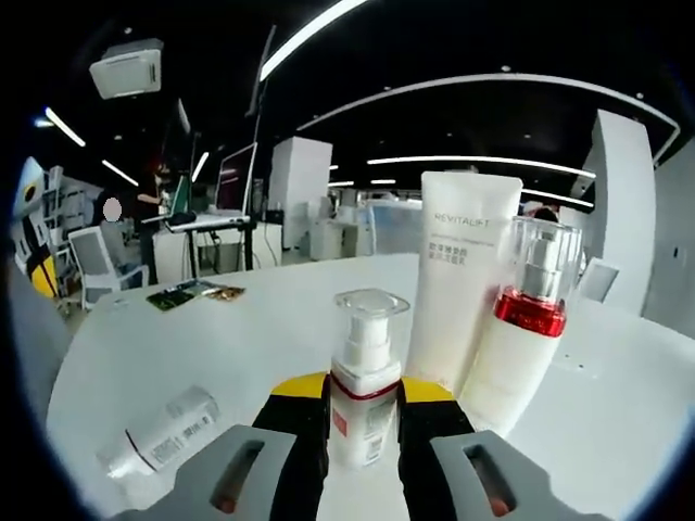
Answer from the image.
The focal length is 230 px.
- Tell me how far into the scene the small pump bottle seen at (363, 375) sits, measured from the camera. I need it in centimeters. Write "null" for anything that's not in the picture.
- 9.1 cm from the camera.
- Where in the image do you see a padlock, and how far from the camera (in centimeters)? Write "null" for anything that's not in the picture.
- null
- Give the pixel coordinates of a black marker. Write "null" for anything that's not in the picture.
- null
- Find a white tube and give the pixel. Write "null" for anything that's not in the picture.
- (462, 284)
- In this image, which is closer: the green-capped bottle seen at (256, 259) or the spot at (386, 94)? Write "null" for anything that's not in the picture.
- null
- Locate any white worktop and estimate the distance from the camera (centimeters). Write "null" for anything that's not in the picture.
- (239, 347), 23.5 cm
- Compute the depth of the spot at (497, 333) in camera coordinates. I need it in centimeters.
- 8.9 cm or so.
